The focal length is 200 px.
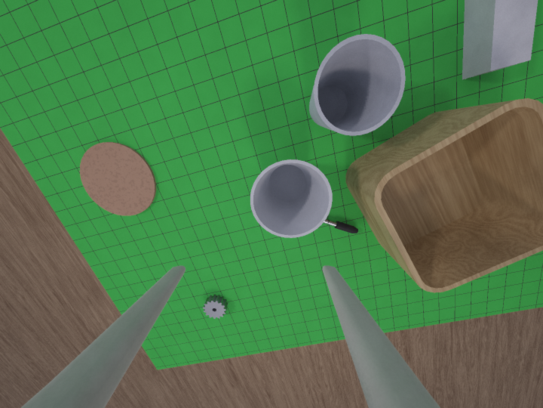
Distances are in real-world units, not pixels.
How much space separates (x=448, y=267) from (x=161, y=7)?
43.8 centimetres

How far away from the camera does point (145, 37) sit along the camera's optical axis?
0.756 ft

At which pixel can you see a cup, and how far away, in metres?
(291, 199), 0.282 metres

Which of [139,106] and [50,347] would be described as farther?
[50,347]

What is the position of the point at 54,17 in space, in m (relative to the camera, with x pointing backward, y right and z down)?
(-0.228, -0.245, -0.210)

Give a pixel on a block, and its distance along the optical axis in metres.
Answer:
(497, 35), 0.193 metres

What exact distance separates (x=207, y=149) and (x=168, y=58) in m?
0.109

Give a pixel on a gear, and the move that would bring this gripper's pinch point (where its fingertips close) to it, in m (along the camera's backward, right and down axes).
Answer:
(216,306), offset (-0.236, -0.084, 0.138)

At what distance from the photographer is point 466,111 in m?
0.194

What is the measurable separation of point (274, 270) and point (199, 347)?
22.9 cm

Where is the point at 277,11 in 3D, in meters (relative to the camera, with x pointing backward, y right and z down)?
(-0.219, 0.006, -0.209)

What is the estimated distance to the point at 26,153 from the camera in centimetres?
27.8

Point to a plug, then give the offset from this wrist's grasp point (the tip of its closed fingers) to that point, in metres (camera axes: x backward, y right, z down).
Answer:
(342,226), offset (-0.186, 0.110, 0.000)

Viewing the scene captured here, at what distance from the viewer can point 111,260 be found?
0.330 meters

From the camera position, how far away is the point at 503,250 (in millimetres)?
218

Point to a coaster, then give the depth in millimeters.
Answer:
[118,178], 281 millimeters

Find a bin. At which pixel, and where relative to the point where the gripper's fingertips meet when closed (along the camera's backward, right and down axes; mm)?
(457, 192), offset (-173, 260, -48)

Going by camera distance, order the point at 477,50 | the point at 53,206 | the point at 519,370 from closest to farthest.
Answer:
the point at 477,50 < the point at 53,206 < the point at 519,370

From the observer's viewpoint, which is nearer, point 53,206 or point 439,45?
point 439,45

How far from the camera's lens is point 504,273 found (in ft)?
1.027

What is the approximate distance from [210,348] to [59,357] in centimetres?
242.4

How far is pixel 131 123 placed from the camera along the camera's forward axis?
26.1 cm

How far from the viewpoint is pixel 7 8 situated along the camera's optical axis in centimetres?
22.6
